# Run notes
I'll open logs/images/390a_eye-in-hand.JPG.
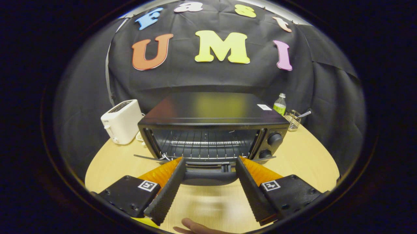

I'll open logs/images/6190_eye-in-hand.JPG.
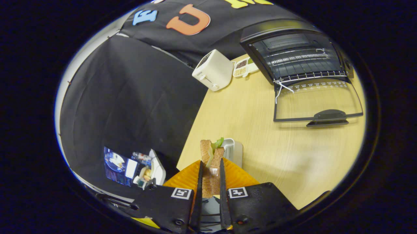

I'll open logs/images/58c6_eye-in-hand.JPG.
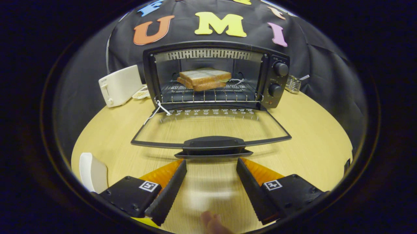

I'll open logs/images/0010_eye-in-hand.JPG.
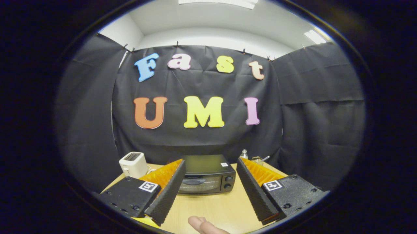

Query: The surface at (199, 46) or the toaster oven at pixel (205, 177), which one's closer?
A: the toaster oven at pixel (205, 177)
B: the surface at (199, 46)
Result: A
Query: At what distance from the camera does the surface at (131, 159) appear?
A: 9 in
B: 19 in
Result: B
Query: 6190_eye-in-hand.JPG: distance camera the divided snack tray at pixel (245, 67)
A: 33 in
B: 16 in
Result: B
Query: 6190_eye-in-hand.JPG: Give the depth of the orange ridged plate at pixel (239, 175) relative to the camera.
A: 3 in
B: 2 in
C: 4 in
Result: C
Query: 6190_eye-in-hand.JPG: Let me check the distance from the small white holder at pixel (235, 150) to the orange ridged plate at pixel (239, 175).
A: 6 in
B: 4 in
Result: A
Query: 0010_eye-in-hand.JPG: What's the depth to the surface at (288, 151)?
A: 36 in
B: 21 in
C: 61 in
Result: A
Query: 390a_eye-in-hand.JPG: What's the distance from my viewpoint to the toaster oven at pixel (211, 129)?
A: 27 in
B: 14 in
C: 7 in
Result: C
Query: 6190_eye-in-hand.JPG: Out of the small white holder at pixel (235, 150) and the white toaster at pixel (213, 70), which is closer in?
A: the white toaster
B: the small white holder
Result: B
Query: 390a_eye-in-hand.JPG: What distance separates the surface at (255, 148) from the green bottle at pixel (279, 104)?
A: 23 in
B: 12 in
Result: B
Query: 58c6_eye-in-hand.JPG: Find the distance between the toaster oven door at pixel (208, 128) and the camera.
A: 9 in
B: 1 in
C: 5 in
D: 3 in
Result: A
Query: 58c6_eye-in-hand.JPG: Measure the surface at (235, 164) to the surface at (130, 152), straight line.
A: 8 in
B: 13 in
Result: A
